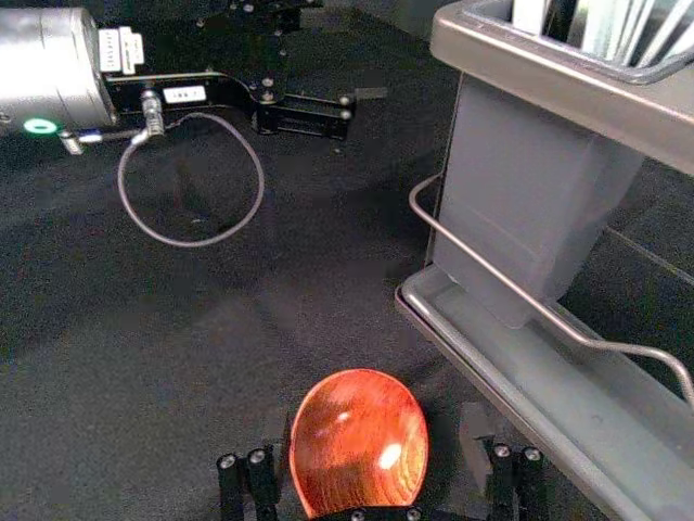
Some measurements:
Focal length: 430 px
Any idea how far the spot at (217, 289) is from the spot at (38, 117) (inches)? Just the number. 5
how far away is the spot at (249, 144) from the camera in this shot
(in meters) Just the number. 0.39
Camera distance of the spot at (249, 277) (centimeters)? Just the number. 29
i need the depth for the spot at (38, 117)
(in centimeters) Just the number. 21
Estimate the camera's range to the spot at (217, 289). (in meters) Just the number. 0.28
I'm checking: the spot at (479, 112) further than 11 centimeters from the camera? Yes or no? Yes
